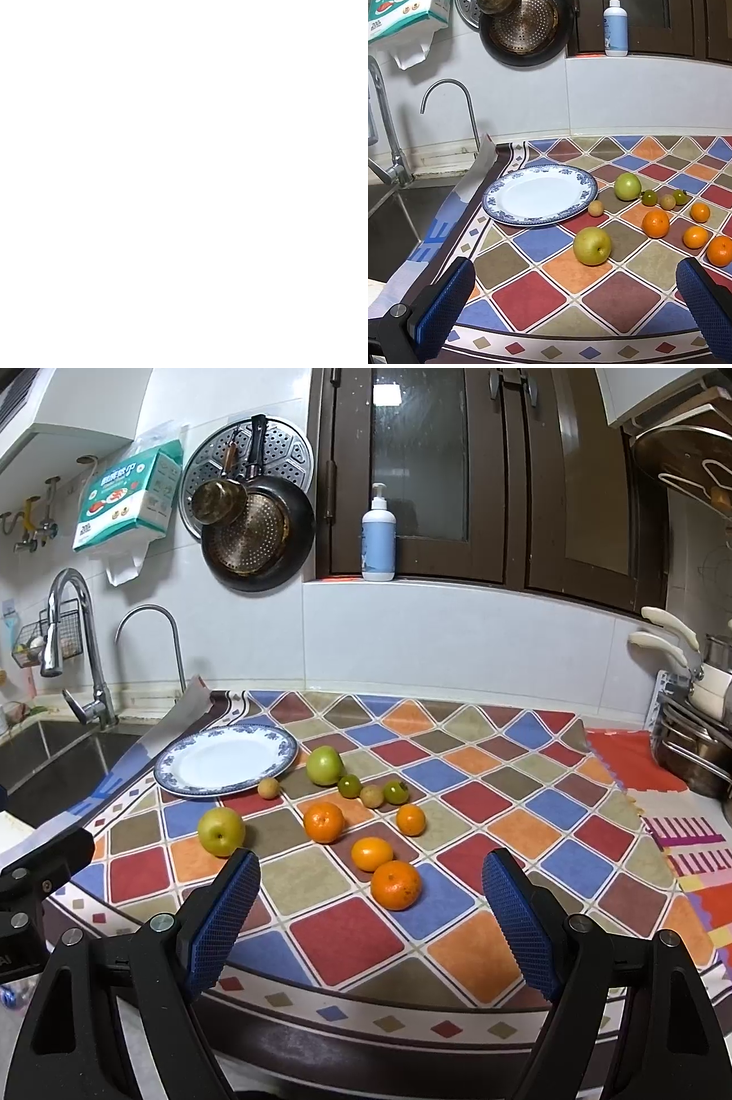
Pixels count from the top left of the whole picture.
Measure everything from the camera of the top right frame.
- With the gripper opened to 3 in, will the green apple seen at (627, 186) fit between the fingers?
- Yes
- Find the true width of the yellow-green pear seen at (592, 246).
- About 1.9 in
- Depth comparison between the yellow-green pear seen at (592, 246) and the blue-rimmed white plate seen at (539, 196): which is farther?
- The blue-rimmed white plate
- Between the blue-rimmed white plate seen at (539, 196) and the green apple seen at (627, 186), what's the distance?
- About 6.5 in
